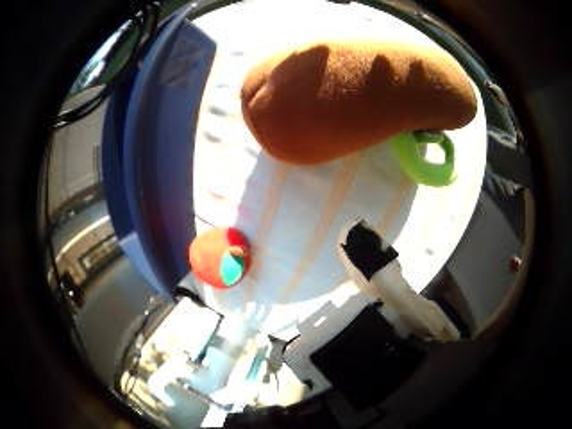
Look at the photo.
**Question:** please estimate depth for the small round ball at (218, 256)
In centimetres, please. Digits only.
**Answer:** 12.7

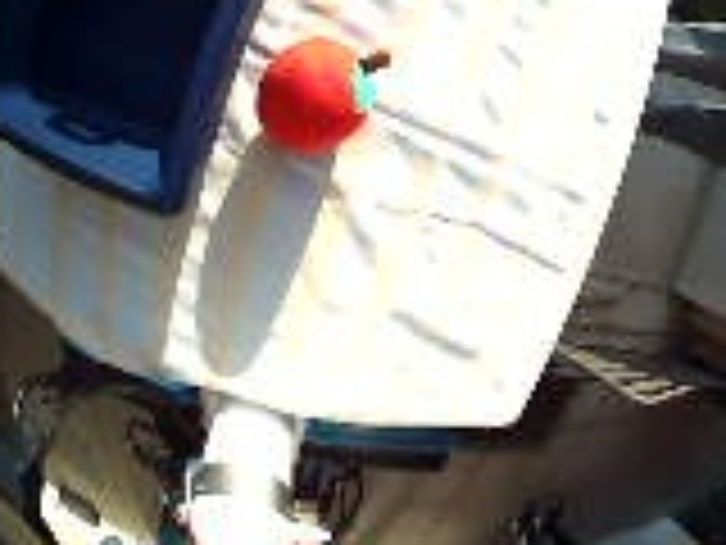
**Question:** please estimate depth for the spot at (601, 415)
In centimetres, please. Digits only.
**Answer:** 164.1

